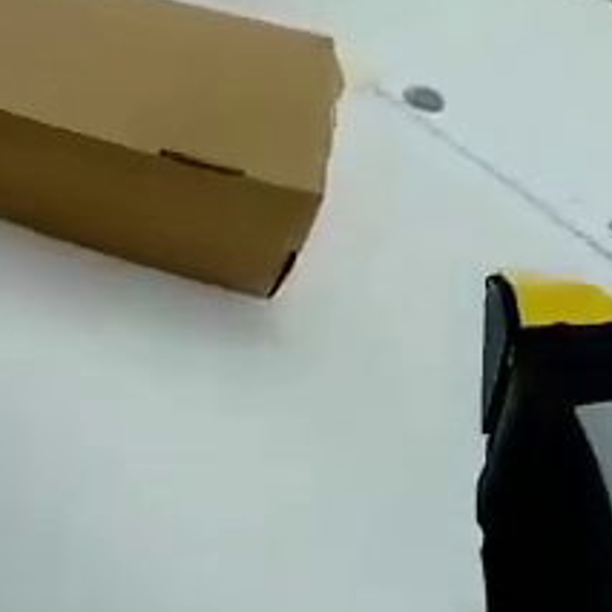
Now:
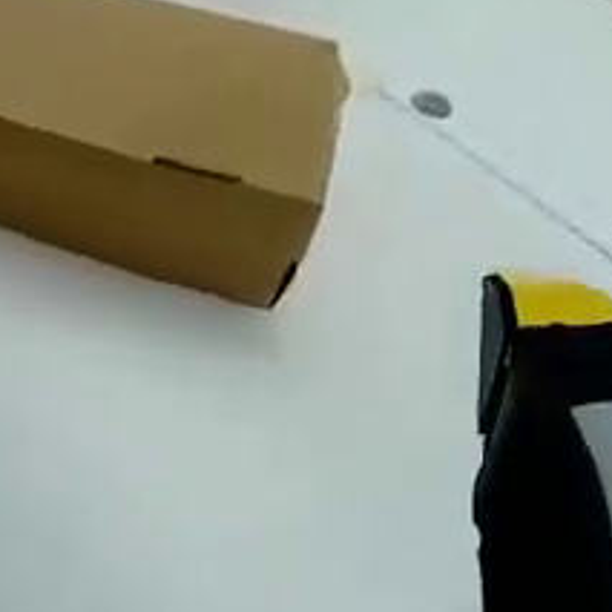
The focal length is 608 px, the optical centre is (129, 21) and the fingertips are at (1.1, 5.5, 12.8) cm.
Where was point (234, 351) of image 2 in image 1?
[235, 343]
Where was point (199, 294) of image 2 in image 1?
[202, 286]
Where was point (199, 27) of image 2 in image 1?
[197, 23]
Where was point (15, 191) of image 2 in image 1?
[21, 185]
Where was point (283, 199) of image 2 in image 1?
[284, 192]
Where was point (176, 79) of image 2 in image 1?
[178, 74]
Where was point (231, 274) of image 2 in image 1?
[232, 265]
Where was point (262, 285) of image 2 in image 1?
[262, 275]
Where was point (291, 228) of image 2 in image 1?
[291, 220]
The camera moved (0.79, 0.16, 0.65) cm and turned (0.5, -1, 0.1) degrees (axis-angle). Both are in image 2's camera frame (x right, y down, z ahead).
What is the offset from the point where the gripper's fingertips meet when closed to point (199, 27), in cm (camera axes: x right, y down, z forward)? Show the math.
Match in image 1: (197, 23)
Lens distortion: small
Corrected for the turn = (197, 23) rotated by (-0.5, 1, -0.1) degrees = (208, 28)
Disparity in x = 208 - 199 = 9 px, too small to triangulate
Depth ≈ 37.9 cm
Right of the camera = (x - centre x) · depth / focal length = (199 - 129) · 37.9 / 608 = 4.4 cm
Down from the camera = (y - centre y) · depth / focal length = (27 - 21) · 37.9 / 608 = 0.4 cm
Offset = (right, down, depth) - fingertips = (4.4, 0.4, 37.9) - (1.1, 5.5, 12.8) = (3.3, -5.1, 25.1) cm
Between the fingers? no
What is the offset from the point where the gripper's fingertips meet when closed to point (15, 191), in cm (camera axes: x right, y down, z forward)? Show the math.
Match in image 1: (21, 185)
Lens distortion: small
Corrected for the turn = (21, 185) rotated by (-0.5, 1, -0.1) degrees = (32, 190)
Disparity in x = 32 - 15 = 17 px
Pixels from centre = 32 - 129 = -97 px
Depth = (focal length · move right - pixels from centre · move ahead) / disparity = (608 · 0.79 - (-97) · 0.65) / 17 = (480.32 - (-63.05)) / 17 = 543.37 / 17 = 32.0 cm
Right of the camera ≈ -6.2 cm
Down from the camera ≈ 9.3 cm
Offset = (right, down, depth) - fingertips = (-6.2, 9.3, 32.0) - (1.1, 5.5, 12.8) = (-7.3, 3.8, 19.2) cm
Between the fingers? no
